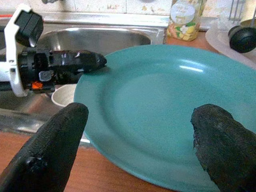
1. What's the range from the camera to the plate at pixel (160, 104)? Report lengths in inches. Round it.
Estimated at 8 in.
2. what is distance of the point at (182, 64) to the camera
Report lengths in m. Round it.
The camera is 0.26 m from the point at (182, 64).
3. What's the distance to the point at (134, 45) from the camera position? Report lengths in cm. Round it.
The depth is 48 cm.
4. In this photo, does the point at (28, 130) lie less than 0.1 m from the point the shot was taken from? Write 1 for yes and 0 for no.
0
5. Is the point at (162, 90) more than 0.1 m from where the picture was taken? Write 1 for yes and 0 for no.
1
